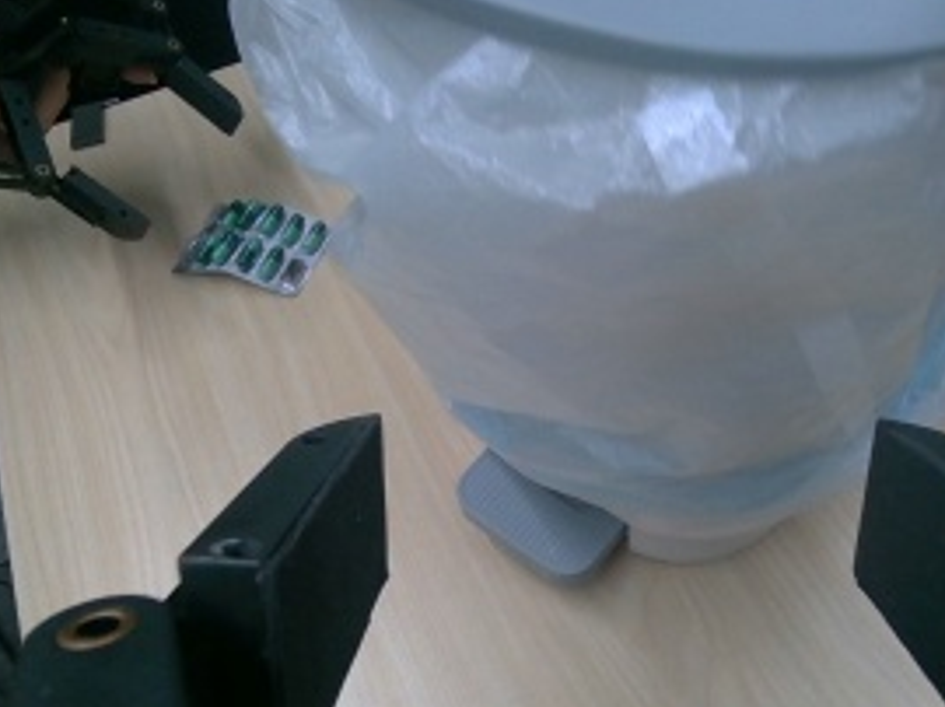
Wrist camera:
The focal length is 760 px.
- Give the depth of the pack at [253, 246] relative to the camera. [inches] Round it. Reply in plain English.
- From the lens, the pack at [253, 246] is about 17 in away.
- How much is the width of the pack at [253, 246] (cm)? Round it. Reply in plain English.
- The true width of the pack at [253, 246] is 7 cm.
